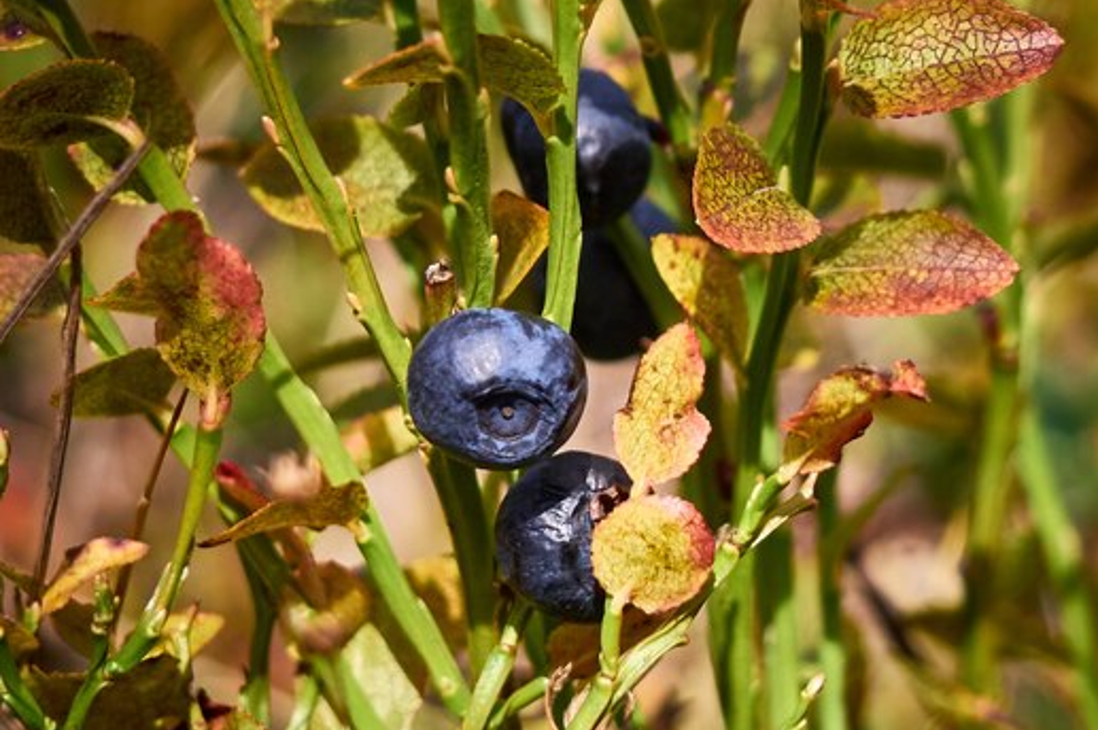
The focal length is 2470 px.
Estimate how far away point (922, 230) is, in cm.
12.7
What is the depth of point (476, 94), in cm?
11.9
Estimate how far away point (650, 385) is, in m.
0.12
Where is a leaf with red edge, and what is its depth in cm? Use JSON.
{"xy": [941, 54], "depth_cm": 12.3}
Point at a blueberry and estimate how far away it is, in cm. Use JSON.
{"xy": [495, 387], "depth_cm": 11.5}
